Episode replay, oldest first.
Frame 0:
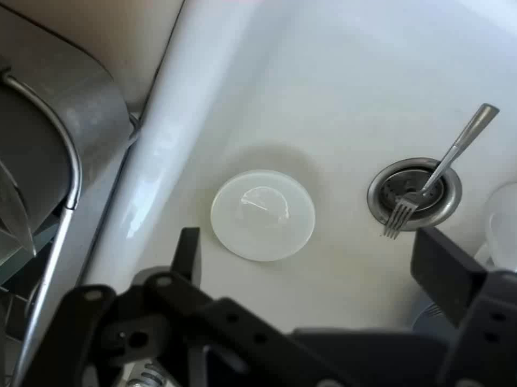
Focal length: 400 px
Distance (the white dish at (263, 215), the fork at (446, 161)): 9.2 inches
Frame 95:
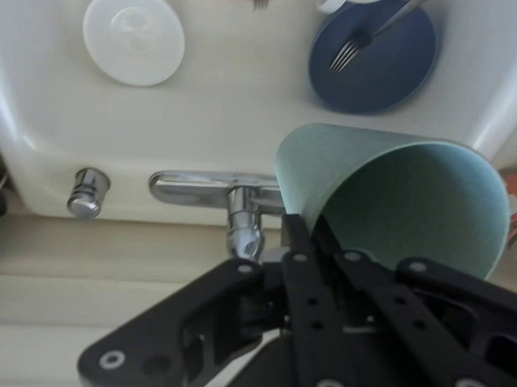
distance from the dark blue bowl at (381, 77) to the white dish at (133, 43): 15.3 inches
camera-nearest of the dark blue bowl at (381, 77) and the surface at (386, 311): the surface at (386, 311)
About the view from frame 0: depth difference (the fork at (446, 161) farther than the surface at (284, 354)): 16.4 inches
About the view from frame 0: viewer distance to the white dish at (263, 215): 21.1 inches
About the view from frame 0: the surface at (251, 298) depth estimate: 24.7 inches
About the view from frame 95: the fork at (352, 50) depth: 24.0 inches
